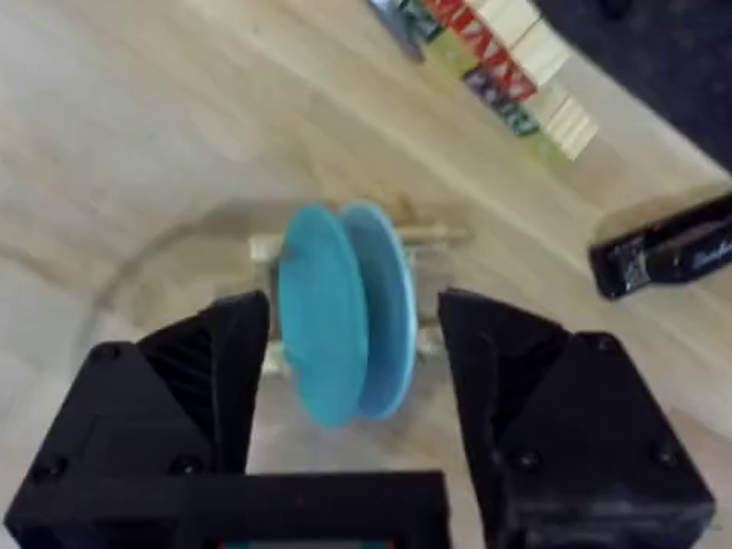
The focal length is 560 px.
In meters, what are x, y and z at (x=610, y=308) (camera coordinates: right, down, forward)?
(0.181, 0.025, 0.419)

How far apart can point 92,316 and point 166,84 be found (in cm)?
14.2

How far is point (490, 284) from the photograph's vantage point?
390 millimetres

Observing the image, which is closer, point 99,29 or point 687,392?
point 99,29

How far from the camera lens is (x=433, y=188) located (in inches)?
14.72

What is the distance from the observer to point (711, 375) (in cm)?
45.1

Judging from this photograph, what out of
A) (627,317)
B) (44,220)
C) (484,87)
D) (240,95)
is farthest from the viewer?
(627,317)

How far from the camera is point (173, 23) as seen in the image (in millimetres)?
321

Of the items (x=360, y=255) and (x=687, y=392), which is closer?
(x=360, y=255)

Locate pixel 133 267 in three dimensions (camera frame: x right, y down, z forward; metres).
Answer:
(-0.136, -0.004, 0.322)

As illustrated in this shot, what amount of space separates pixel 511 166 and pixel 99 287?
277 mm

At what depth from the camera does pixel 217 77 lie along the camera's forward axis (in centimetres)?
33.0

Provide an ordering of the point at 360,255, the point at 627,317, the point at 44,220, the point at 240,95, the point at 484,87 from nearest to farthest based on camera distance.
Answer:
the point at 360,255, the point at 44,220, the point at 240,95, the point at 484,87, the point at 627,317

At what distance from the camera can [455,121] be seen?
37.6 centimetres

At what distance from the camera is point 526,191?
394 millimetres

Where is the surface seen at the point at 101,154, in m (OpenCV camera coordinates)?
(-0.151, -0.069, 0.314)

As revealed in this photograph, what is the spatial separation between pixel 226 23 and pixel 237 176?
0.298 ft

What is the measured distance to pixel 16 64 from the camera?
0.981 feet

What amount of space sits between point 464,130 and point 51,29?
0.839ft

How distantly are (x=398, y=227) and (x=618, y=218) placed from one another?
0.565ft

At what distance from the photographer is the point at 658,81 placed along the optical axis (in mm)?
1471

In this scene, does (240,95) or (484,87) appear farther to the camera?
(484,87)
